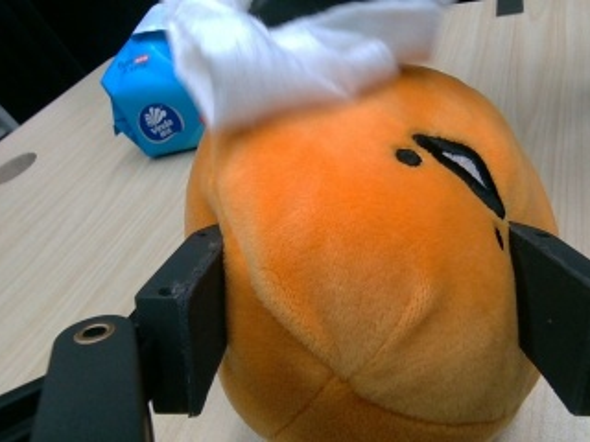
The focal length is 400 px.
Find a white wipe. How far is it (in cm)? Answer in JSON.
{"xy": [255, 70], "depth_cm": 9.1}
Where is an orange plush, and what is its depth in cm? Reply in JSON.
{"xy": [362, 194], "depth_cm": 7.5}
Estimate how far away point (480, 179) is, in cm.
8.7
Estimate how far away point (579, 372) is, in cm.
6.9
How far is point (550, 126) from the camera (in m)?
0.229
